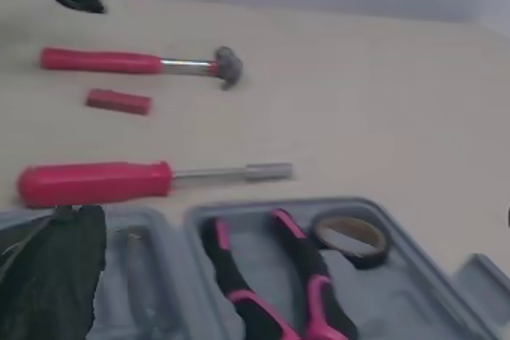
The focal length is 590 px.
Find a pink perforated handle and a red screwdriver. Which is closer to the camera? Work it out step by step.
Pink perforated handle: pixel (56, 59), depth ≈ 48.0 cm
Red screwdriver: pixel (50, 186), depth ≈ 31.9 cm
Depths: 31.9 < 48.0
Closer to the camera: red screwdriver
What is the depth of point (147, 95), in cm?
47.7
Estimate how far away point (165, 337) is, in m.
0.238
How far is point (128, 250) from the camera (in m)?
0.285
